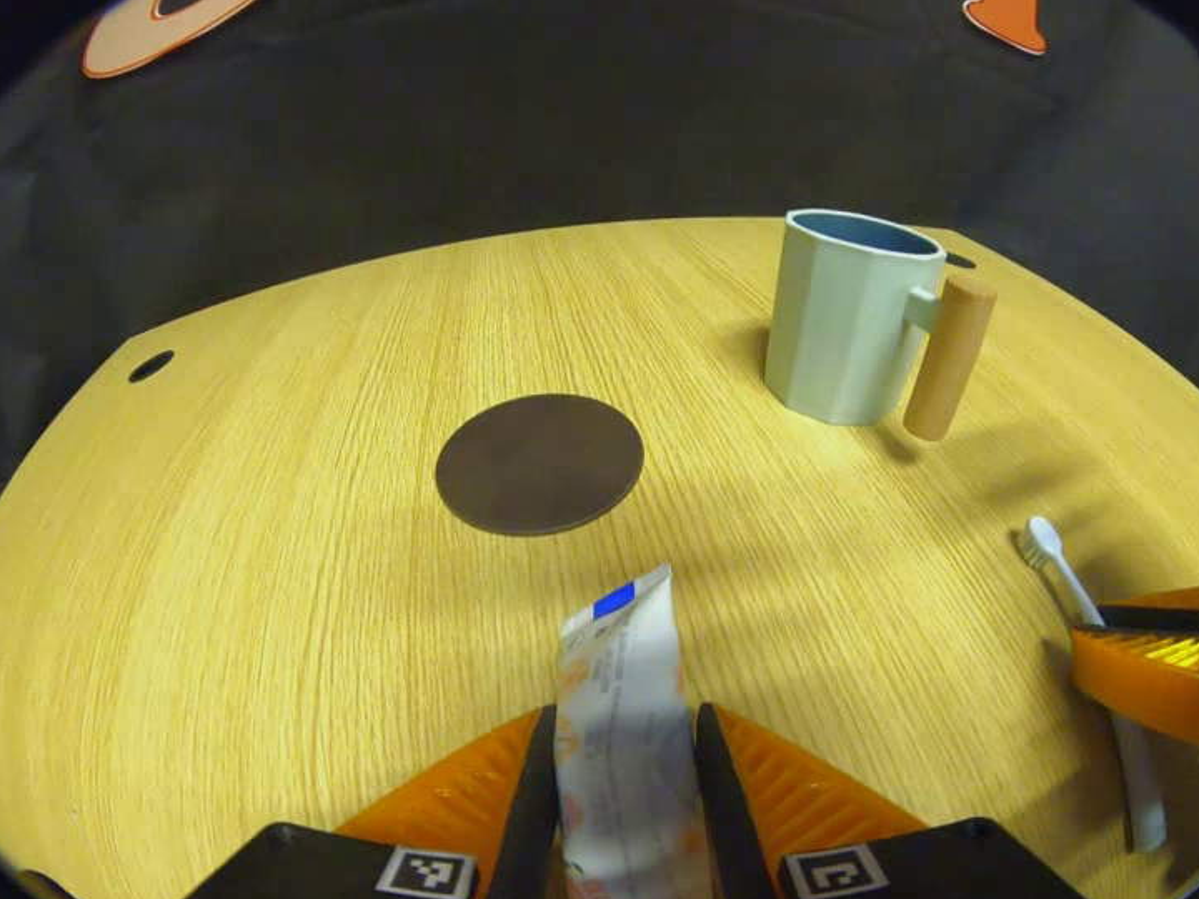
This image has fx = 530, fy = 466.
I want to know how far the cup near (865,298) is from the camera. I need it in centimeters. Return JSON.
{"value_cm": 18.6}

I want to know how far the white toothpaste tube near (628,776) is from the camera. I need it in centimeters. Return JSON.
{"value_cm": 10.7}

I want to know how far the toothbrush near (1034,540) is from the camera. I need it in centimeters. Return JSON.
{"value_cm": 17.6}

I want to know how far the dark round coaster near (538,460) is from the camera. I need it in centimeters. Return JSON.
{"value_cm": 22.7}

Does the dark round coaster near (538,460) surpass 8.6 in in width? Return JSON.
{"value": false}

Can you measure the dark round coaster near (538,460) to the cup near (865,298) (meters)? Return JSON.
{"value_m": 0.158}

